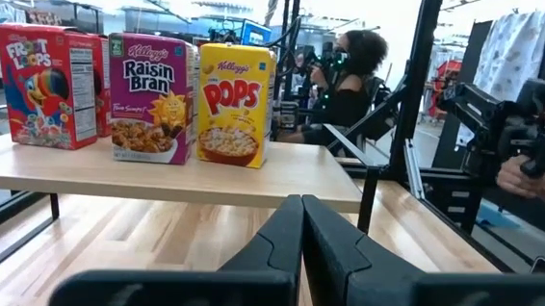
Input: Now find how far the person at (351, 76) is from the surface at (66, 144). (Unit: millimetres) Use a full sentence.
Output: As the crow flies, the surface at (66, 144) to the person at (351, 76) is 1829 mm.
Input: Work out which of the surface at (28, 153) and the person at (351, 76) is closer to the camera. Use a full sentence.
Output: Between the surface at (28, 153) and the person at (351, 76), the lens is nearest to the surface at (28, 153).
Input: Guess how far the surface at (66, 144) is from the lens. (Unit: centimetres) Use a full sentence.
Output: The surface at (66, 144) appears at a camera distance of 33.8 cm.
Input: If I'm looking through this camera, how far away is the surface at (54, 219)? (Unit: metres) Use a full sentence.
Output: The surface at (54, 219) sits 0.474 m from the camera.
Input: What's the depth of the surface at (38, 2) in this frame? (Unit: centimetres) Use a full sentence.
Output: The distance between the lens and the surface at (38, 2) is 424.5 cm.
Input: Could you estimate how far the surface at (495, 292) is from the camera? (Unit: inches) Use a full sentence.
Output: The surface at (495, 292) is at a depth of 1.4 in.
